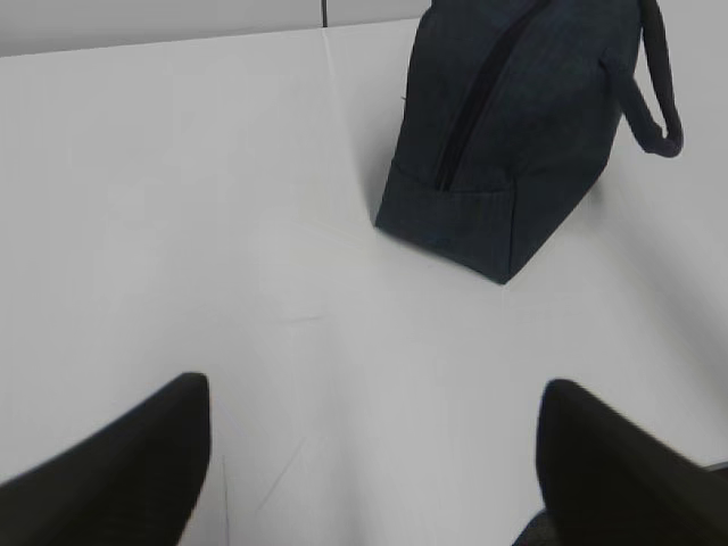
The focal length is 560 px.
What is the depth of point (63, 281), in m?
0.44
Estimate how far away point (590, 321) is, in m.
0.42
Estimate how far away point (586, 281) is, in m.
0.44
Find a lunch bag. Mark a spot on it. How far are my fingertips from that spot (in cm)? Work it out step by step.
Where the fingertips would meet: pixel (377, 419), depth: about 12.0 cm
Lunch bag: pixel (512, 126), depth: about 34.9 cm
Ahead = object depth - fingertip depth = 34.9 - 12.0 = 22.9 cm
Right of the fingertips: about 8.9 cm
Down from the fingertips: about -11.5 cm
Distance = sqrt(ahead^2 + right^2 + down^2) = sqrt(22.9^2 + 8.9^2 + (-11.5)^2) = 27.1 cm
